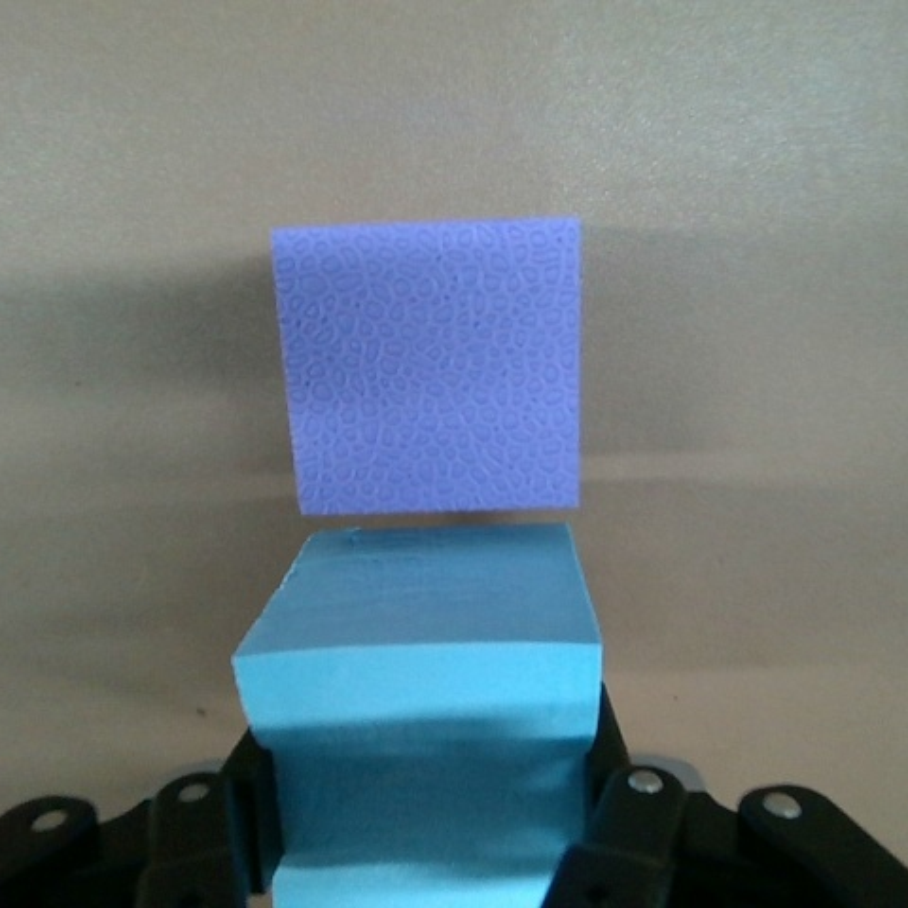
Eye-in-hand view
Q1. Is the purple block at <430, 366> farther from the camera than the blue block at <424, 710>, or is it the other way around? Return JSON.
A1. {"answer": "purple block"}

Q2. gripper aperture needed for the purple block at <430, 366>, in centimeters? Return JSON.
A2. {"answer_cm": 5.9}

